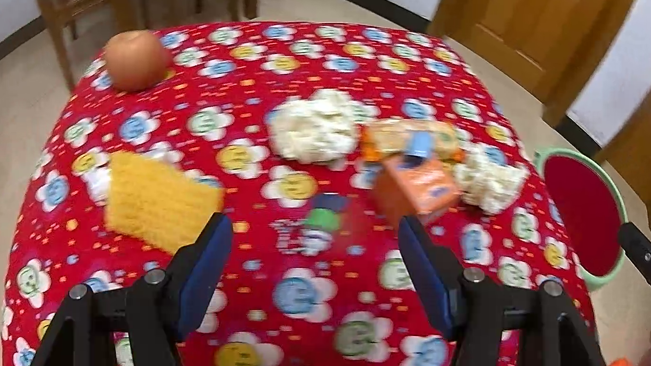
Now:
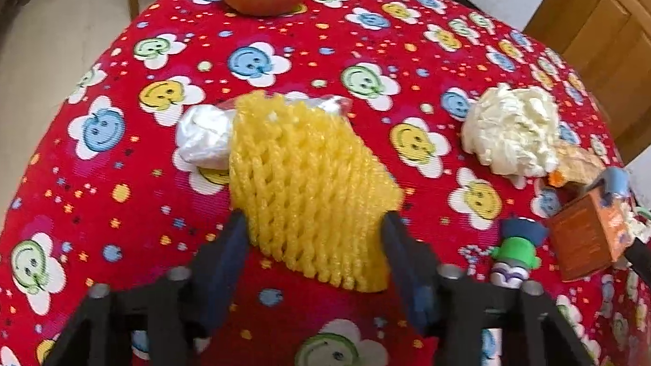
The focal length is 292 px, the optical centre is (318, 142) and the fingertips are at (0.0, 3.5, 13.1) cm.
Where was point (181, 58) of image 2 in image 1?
[93, 135]
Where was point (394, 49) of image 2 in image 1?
[234, 88]
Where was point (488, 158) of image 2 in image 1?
[290, 155]
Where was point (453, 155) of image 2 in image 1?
[271, 158]
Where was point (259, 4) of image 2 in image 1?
[134, 83]
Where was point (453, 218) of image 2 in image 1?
[266, 203]
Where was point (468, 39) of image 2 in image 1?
[307, 56]
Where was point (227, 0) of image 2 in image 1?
[116, 84]
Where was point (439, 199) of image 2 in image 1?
[253, 192]
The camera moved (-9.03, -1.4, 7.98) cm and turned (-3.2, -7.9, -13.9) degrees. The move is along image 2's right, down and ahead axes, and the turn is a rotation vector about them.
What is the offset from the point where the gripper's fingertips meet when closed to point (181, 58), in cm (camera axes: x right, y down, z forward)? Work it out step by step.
Match in image 1: (93, 135)
Lens distortion: too large to triangulate
Depth ≈ 17.1 cm
Right of the camera ≈ -9.0 cm
Down from the camera ≈ -5.5 cm
Offset = (right, down, depth) - fingertips = (-9.0, -5.5, 17.1) - (0.0, 3.5, 13.1) = (-9.0, -9.0, 4.0) cm
Between the fingers? no
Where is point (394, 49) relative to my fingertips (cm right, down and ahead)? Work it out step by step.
Match in image 1: (234, 88)
Lens distortion: too large to triangulate
Depth ≈ 21.5 cm
Right of the camera ≈ 6.0 cm
Down from the camera ≈ -7.3 cm
Offset = (right, down, depth) - fingertips = (6.0, -7.3, 21.5) - (0.0, 3.5, 13.1) = (6.0, -10.8, 8.4) cm
Between the fingers? no
